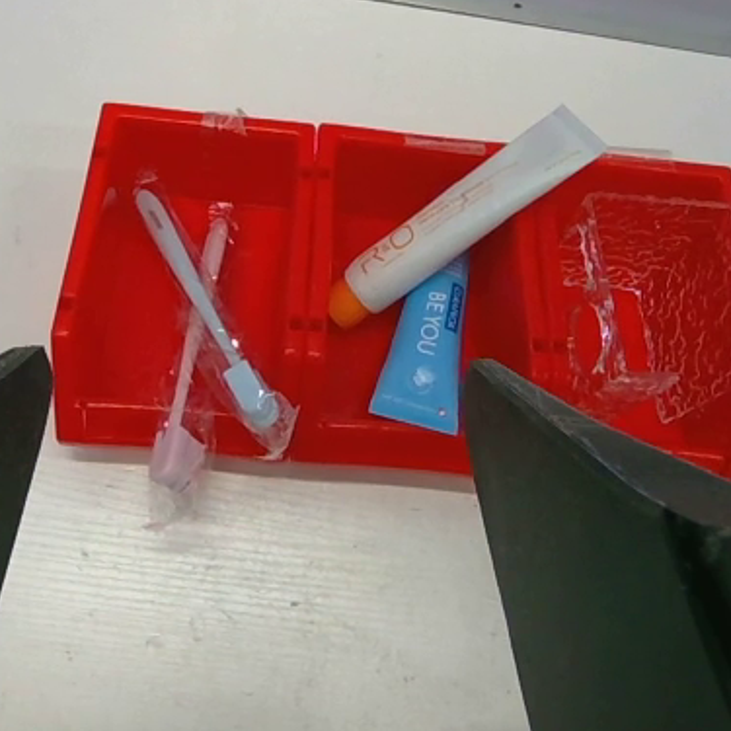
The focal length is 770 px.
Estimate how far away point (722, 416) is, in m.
0.402
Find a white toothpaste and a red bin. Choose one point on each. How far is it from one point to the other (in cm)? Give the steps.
White toothpaste: pixel (478, 203), depth ≈ 40.8 cm
Red bin: pixel (82, 246), depth ≈ 38.5 cm
Offset across the image ≈ 20.6 cm
Depth offset = 40.8 - 38.5 = 2.3 cm
Straight-line distance = sqrt(offset across the image^2 + depth offset^2) = sqrt(20.6^2 + 2.3^2) = 20.7 cm
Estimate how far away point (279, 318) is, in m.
0.401
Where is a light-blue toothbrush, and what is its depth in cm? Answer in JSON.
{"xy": [182, 266], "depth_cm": 43.4}
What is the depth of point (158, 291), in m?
0.454
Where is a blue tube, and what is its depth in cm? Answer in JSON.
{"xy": [423, 351], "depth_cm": 40.7}
